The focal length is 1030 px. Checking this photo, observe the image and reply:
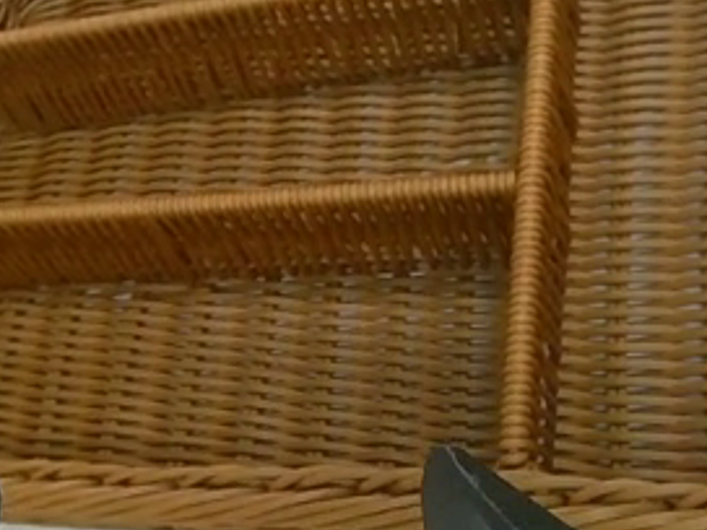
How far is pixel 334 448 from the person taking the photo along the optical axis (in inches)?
13.23

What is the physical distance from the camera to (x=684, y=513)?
239 mm

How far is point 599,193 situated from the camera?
1.139 ft

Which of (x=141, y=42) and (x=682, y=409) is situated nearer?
(x=682, y=409)

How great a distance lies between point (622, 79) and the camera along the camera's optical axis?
1.199ft

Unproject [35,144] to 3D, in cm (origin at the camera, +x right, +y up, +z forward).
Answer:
(-14.3, 5.4, 45.3)

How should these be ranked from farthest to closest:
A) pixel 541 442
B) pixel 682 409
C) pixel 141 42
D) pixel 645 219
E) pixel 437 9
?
pixel 141 42, pixel 437 9, pixel 645 219, pixel 682 409, pixel 541 442

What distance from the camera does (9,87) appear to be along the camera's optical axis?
0.429 metres

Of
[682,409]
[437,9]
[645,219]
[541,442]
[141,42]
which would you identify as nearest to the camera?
[541,442]

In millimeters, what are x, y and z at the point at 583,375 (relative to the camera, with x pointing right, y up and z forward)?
(69, -34, 319)

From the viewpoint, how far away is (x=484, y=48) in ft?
1.240

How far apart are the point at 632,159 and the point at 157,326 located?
0.579 feet

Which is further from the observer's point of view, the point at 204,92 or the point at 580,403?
the point at 204,92

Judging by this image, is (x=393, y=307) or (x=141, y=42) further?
(x=141, y=42)

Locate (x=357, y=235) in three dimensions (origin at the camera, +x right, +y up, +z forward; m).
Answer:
(0.001, 0.009, 0.337)

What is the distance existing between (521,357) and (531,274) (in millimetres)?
24

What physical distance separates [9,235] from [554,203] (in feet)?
0.629

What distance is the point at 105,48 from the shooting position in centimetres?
40.0

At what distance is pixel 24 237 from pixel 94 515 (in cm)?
12.1

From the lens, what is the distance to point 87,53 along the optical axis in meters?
0.404

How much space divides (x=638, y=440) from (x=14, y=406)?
0.227 m

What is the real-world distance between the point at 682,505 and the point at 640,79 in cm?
17.1

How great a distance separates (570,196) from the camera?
1.146 ft
